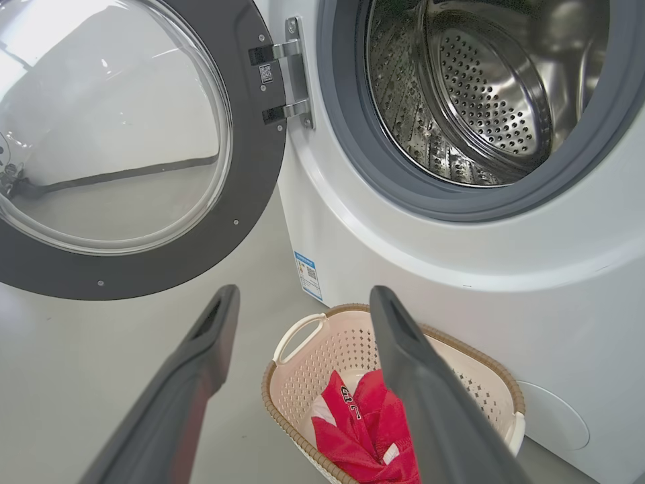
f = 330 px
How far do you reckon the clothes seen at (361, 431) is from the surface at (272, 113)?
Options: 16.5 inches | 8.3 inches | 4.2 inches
16.5 inches
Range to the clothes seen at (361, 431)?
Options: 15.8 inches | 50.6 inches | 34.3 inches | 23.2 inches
15.8 inches
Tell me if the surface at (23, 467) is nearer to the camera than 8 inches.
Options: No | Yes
No
